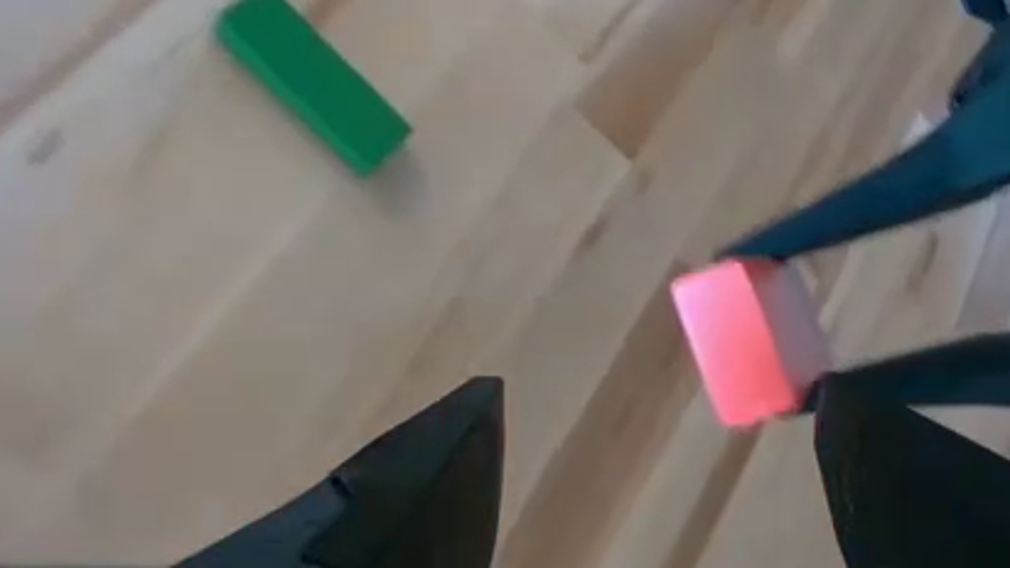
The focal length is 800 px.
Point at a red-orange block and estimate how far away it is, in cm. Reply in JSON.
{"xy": [740, 301], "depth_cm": 14.8}
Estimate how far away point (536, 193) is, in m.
0.35
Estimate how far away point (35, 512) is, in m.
0.24
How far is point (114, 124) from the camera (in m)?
0.27
